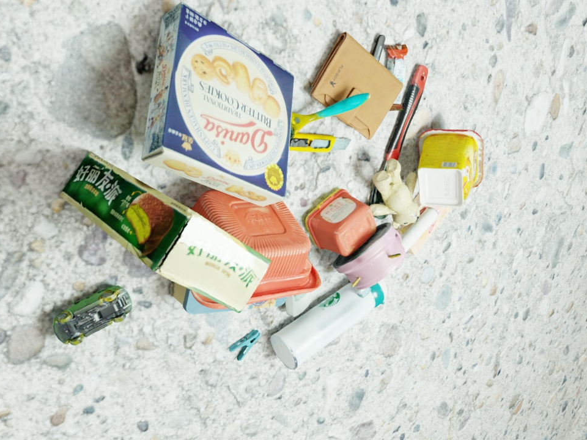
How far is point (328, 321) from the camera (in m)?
0.927
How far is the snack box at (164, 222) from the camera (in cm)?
58.3
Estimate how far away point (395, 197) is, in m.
0.910
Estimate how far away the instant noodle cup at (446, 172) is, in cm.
97.5
